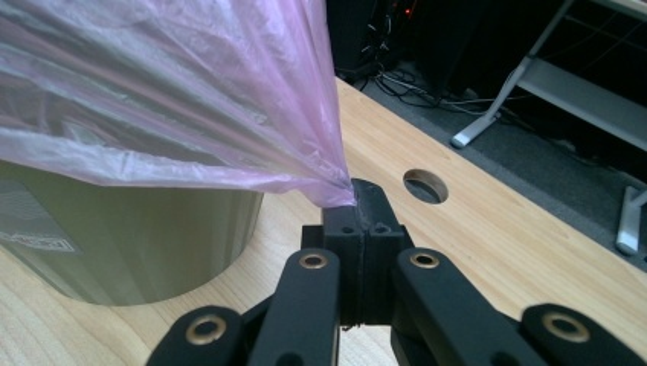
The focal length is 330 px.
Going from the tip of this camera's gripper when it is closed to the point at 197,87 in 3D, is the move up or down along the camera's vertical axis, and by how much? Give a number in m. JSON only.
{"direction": "up", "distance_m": 0.031}

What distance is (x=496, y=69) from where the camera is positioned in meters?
1.71

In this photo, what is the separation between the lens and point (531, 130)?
5.838ft

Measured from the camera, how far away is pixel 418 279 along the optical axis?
0.06m

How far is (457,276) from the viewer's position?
6.3 centimetres

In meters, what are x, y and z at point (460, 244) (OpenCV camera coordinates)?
(0.125, 0.056, 0.300)

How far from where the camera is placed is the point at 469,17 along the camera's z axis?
139.5 cm

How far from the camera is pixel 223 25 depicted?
83 mm

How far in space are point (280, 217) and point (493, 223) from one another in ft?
0.70

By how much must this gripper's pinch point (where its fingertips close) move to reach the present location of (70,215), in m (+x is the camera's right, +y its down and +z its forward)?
(-0.108, 0.006, 0.017)

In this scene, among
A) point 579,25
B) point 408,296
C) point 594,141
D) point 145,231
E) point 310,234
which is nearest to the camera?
point 408,296

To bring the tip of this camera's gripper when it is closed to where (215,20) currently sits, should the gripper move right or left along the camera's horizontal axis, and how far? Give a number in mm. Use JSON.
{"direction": "left", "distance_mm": 36}

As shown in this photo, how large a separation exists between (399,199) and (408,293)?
26.7 centimetres

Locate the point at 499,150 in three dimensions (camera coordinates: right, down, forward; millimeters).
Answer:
(861, -160, 1609)

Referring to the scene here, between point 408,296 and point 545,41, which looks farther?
point 545,41

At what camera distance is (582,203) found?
1454 mm

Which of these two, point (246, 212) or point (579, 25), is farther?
point (579, 25)

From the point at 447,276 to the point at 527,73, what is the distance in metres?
1.83

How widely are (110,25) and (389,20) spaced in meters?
1.82

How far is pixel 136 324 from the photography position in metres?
0.20

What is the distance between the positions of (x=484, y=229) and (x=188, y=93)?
31.1 cm

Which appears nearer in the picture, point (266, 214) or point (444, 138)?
point (266, 214)

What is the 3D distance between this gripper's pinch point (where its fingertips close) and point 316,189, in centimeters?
1.9

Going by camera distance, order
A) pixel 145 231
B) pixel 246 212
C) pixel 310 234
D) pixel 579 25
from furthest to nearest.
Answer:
1. pixel 579 25
2. pixel 246 212
3. pixel 145 231
4. pixel 310 234

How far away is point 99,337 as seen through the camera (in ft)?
0.63

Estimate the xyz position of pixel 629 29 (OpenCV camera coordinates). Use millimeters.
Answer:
(1253, -627, 1353)

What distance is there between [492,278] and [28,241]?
31.1cm
